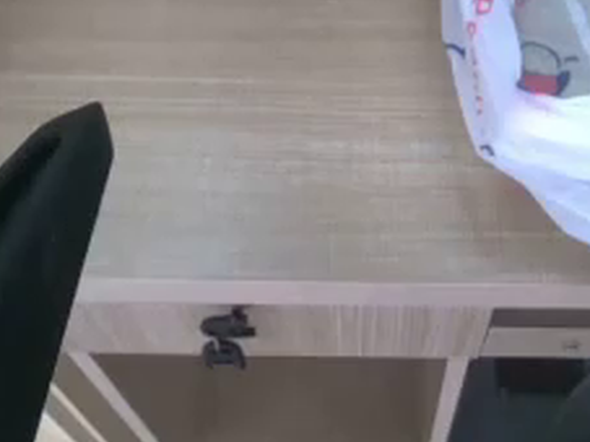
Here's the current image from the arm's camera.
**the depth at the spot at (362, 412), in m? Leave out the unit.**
0.993

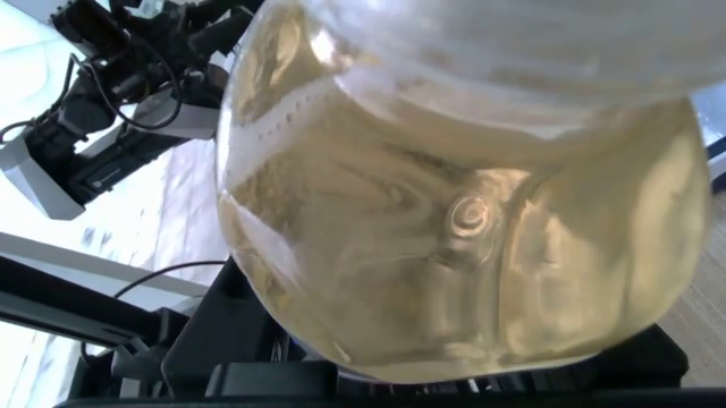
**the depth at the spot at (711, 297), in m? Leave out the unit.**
0.285

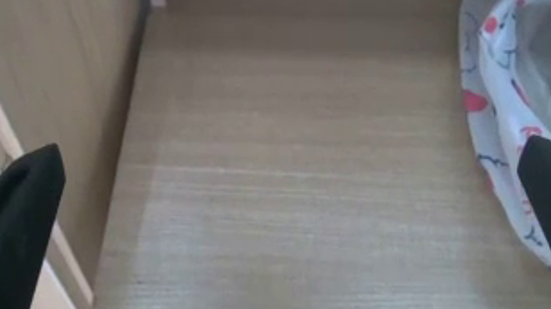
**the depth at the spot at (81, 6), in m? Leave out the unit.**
0.420

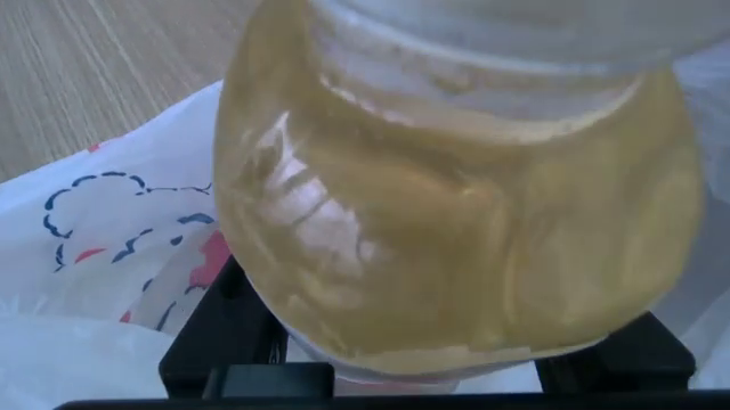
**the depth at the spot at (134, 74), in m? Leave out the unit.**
0.227

